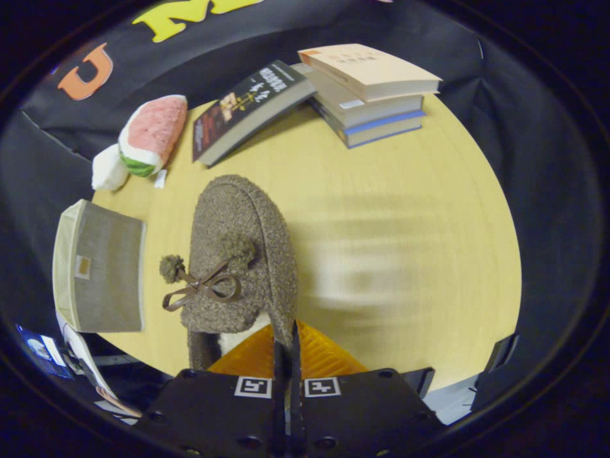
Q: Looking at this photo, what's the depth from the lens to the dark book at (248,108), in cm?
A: Its depth is about 28.6 centimeters.
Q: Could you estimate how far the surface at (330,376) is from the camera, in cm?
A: Roughly 6.9 centimeters.
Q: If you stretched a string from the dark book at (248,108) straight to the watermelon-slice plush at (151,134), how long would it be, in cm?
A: They're about 24.8 centimeters apart.
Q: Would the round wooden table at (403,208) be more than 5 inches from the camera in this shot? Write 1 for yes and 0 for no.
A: 1
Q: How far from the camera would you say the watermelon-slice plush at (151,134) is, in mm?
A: Roughly 320 millimeters.
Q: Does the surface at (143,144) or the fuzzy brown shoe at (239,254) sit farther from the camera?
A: It would be the surface at (143,144).
